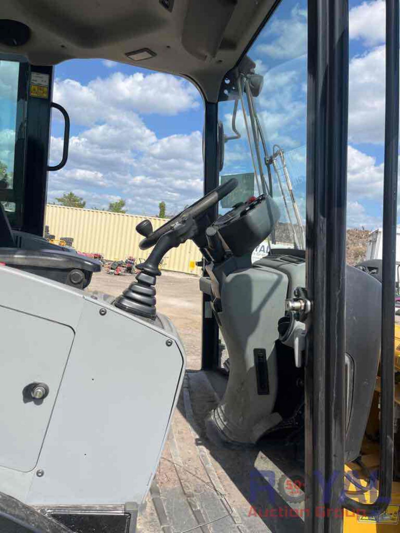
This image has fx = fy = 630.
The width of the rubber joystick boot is 0.1 m.
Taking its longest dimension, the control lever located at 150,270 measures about 0.3 m.
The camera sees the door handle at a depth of 2.4 m.
